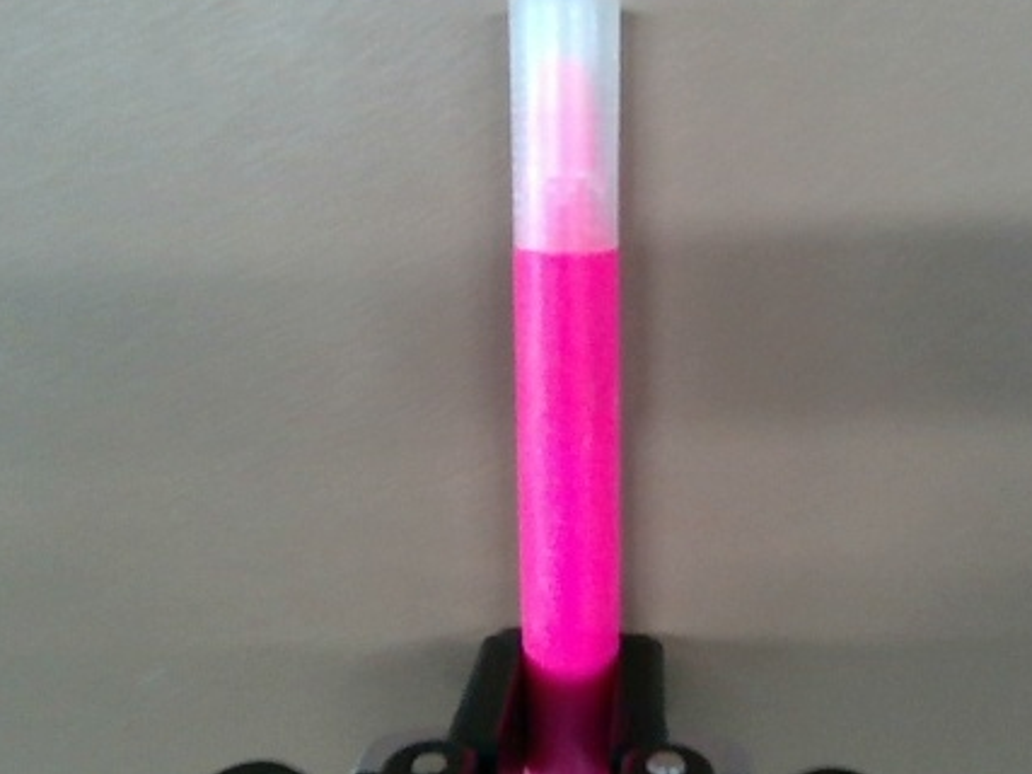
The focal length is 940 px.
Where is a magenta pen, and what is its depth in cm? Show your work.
Location: (566, 477)
Opposite edges: (516, 417), (622, 416)
Size in the image = sqrt((622 - 516)**2 + (417 - 416)**2) = 106 px
True size ~ 1.5 cm
Distance from the camera = focal length * true size / size in the image = 940 * 1.5 / 106 = 13.3 cm
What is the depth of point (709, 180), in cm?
14.1
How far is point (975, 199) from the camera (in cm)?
14.0
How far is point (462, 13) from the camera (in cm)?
13.7
